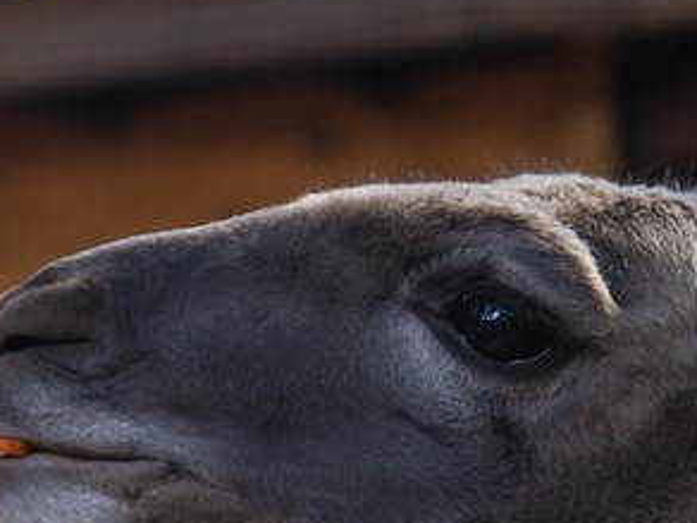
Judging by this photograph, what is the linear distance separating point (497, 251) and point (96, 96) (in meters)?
5.41

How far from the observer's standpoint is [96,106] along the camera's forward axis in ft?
29.1

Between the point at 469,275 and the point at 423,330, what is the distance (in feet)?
0.41

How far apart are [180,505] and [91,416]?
20cm

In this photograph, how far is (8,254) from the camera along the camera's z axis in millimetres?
9384

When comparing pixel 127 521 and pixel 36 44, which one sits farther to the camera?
pixel 36 44

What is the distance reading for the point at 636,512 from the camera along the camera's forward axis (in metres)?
3.62

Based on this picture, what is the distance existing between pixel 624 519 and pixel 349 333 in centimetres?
55

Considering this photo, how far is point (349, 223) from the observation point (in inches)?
144

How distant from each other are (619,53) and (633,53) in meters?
0.09

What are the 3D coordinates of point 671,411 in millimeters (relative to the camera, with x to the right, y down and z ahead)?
(544, 253, 3644)

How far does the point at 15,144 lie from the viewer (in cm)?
941

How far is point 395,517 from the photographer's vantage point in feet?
11.7

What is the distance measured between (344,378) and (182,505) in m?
0.35

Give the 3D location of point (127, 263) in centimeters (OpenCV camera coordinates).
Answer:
(-36, 0, 357)

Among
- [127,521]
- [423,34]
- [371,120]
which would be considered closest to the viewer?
[127,521]

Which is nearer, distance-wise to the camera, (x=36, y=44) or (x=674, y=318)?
(x=674, y=318)

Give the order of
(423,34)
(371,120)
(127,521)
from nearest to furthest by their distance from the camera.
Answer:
(127,521), (423,34), (371,120)

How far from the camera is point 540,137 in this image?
7.92 meters

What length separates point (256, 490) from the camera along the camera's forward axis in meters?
3.50

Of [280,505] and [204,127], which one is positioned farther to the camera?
[204,127]

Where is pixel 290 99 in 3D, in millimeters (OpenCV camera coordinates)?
(-228, -634, 8542)

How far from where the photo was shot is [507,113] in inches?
316
